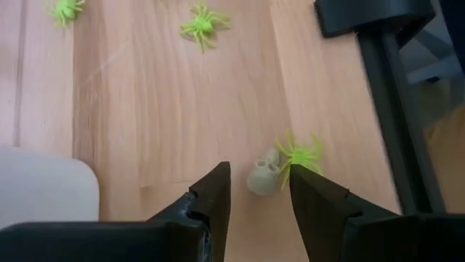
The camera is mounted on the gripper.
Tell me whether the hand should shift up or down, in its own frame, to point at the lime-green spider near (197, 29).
up
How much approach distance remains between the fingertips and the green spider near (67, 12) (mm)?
about 93 mm
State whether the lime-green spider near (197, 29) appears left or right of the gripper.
left
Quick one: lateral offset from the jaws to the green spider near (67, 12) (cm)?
13.2 cm to the left
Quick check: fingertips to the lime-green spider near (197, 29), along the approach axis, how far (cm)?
about 6.7 cm
